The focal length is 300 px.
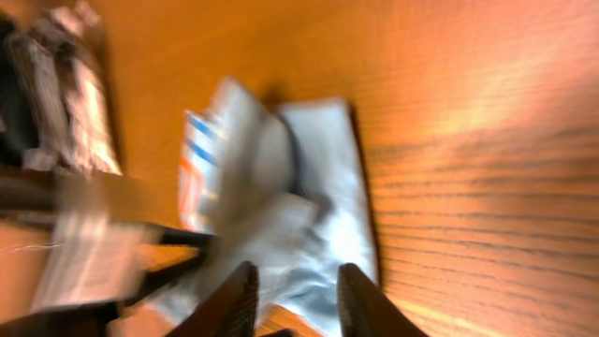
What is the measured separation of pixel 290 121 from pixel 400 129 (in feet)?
0.27

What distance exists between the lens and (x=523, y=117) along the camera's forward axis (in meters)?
0.15

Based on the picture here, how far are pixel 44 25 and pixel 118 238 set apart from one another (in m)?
0.46

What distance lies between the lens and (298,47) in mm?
233

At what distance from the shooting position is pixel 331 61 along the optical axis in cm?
21.7

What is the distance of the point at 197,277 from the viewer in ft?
0.77

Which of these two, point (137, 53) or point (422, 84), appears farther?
point (137, 53)

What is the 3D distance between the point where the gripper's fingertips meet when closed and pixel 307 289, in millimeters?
166

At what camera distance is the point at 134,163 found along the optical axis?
0.47 meters

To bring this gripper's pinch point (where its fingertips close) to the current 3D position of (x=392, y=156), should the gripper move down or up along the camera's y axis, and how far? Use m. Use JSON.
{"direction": "up", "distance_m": 0.042}

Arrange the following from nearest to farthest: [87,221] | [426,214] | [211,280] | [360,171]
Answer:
[87,221] < [426,214] < [360,171] < [211,280]

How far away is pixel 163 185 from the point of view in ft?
1.37

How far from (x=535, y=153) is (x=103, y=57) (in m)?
0.56

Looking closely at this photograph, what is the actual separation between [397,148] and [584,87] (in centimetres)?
9.2

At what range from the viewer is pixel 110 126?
1.615 feet

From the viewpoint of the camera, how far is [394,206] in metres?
0.20

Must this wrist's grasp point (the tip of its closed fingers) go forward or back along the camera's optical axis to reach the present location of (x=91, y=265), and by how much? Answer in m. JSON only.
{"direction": "forward", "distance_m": 0.027}

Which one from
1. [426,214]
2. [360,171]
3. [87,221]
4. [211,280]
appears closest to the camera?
[87,221]

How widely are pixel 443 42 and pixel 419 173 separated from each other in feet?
0.25

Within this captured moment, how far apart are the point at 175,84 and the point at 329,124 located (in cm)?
22.8

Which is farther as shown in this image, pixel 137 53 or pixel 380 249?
pixel 137 53

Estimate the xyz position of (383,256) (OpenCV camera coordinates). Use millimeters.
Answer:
(62, 64, 217)

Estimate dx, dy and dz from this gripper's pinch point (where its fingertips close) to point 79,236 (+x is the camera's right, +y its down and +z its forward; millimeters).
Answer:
(-83, -9, 19)

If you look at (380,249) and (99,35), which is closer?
(380,249)

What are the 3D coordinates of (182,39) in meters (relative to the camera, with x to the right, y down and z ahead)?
(-0.124, -0.139, 0.330)

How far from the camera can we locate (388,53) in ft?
0.62

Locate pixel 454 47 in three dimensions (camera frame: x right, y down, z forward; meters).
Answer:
(0.087, -0.066, 0.166)
